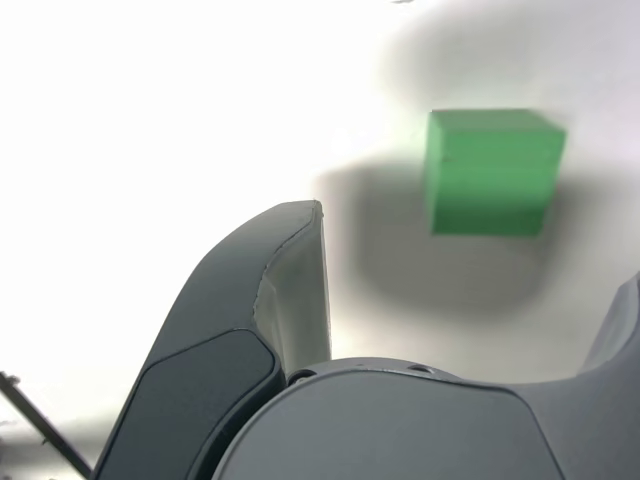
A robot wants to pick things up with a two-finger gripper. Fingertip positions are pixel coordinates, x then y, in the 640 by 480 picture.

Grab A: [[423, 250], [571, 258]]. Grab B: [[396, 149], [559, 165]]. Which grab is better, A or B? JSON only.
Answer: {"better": "B", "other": "misses"}

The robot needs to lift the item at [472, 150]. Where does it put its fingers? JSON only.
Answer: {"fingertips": [[388, 196], [582, 128]]}

